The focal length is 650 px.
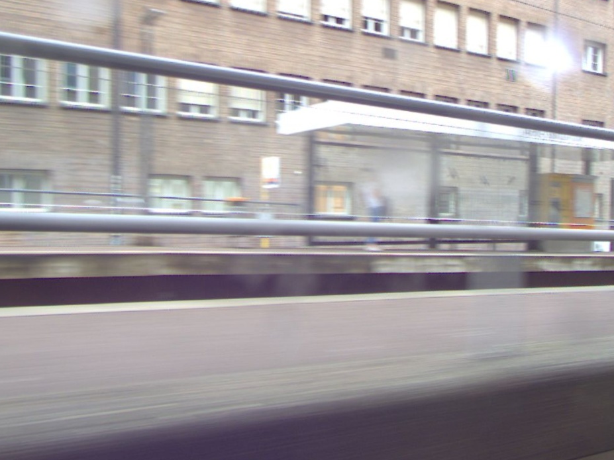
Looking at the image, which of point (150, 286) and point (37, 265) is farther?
point (150, 286)

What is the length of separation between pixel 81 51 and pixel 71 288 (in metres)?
8.86

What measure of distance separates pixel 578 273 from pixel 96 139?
43.4ft

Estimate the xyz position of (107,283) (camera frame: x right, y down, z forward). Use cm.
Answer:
(-319, 82, 1022)

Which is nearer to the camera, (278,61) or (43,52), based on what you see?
(43,52)

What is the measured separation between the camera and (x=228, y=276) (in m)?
11.4

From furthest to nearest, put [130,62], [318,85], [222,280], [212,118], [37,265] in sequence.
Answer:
[212,118] → [222,280] → [37,265] → [318,85] → [130,62]

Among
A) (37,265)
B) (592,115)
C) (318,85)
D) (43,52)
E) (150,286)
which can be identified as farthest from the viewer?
(592,115)

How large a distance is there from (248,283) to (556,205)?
33.4 ft

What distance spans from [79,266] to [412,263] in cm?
640

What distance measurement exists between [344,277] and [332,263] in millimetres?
1136

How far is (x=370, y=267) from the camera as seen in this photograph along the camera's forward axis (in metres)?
12.2

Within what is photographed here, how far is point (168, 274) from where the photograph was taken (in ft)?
35.3

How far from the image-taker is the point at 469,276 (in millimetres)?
14685

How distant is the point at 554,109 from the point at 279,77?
95.6ft

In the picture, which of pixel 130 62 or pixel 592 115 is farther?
pixel 592 115

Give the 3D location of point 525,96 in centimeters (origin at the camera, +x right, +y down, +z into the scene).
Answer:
(904, -532, 2771)

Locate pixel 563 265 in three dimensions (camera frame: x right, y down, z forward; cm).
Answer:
(590, 80, 1539)

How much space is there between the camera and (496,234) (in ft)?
8.35

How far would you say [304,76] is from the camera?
200 centimetres

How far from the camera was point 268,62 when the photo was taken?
1.92 meters

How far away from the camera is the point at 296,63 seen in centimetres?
202

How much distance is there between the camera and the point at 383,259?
12.4 meters
